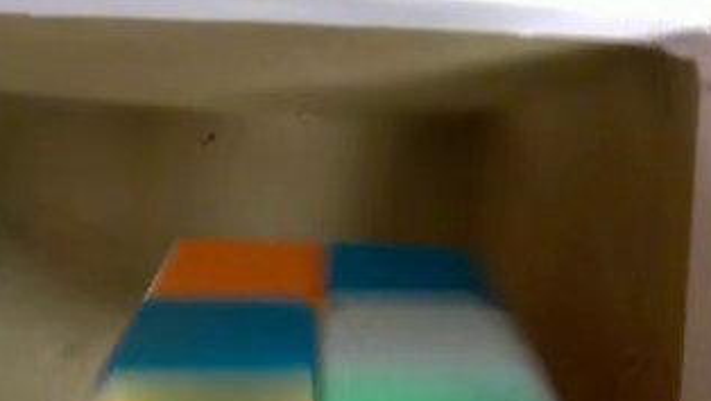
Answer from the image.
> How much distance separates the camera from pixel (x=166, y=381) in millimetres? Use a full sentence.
Pixel (x=166, y=381) has a depth from the camera of 72mm.
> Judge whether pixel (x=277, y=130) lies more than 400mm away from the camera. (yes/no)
No.
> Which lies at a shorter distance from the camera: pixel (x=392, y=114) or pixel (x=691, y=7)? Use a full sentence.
Of pixel (x=392, y=114) and pixel (x=691, y=7), nearest the camera position is pixel (x=691, y=7).
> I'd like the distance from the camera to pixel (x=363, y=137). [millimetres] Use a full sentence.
Looking through the camera, pixel (x=363, y=137) is about 172mm away.
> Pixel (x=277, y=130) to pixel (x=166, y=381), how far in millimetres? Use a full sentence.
The estimated distance from pixel (x=166, y=381) to pixel (x=277, y=130) is 103mm.
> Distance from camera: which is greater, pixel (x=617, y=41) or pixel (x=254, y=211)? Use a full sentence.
As for pixel (x=617, y=41) and pixel (x=254, y=211), the farther away is pixel (x=254, y=211).
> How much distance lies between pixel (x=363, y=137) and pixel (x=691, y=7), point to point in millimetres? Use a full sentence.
Pixel (x=363, y=137) and pixel (x=691, y=7) sit about 102mm from each other.
